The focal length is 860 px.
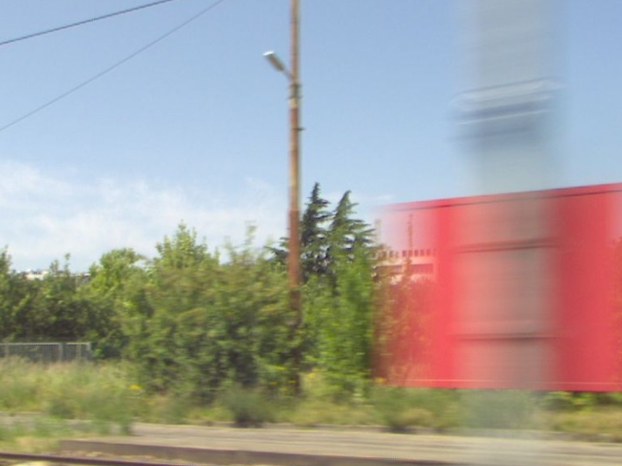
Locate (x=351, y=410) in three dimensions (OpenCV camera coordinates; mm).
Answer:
(879, 3767, 19088)

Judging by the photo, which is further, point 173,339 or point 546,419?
point 173,339

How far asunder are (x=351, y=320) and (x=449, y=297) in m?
17.8

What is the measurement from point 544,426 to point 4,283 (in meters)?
33.2

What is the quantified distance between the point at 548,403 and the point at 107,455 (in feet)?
35.7

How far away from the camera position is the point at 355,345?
65.2 feet

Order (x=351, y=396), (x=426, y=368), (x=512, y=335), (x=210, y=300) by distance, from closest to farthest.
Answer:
(x=512, y=335) < (x=426, y=368) < (x=351, y=396) < (x=210, y=300)

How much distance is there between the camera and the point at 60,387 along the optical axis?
75.6 feet

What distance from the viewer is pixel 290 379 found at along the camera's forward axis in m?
20.6

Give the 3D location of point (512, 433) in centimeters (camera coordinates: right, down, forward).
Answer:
(42, 41, 185)

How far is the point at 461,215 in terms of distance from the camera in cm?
205

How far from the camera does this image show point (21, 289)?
110 ft

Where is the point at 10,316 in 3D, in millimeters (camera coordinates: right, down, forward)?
(-11730, 3054, 32317)

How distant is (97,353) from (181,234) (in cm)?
1231

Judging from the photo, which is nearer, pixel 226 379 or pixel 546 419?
pixel 546 419

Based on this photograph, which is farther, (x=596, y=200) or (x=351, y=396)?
(x=351, y=396)

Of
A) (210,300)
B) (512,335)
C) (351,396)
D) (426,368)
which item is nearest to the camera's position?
(512,335)

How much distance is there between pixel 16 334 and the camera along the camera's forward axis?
32362 mm

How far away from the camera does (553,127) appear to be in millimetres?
1966

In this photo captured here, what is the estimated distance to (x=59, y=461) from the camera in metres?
11.5

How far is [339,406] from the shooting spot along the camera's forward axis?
19537 millimetres

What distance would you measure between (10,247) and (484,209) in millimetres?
33397

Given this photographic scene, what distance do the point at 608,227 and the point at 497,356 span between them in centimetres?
34
